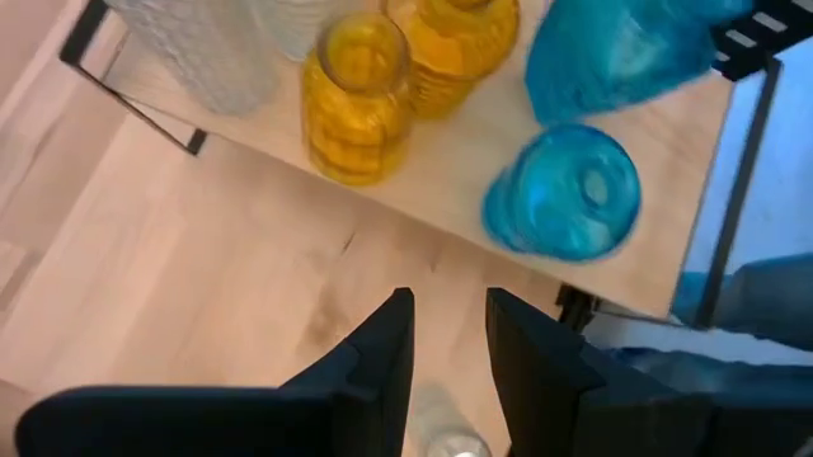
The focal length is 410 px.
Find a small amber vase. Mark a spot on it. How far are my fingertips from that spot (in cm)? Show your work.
Where the fingertips would meet: pixel (448, 304), depth ≈ 11.0 cm
Small amber vase: pixel (357, 113), depth ≈ 18.4 cm
Forward = object depth - fingertip depth = 18.4 - 11.0 = 7.4 cm
Right of the fingertips ≈ -3.4 cm
Down from the fingertips ≈ -7.2 cm
Total distance = √(forward² + right² + down²) = √(7.4² + (-3.4)² + (-7.2)²) = 10.9 cm
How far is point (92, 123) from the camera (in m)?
0.376
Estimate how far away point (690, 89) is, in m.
0.312
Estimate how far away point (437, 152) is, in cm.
27.6
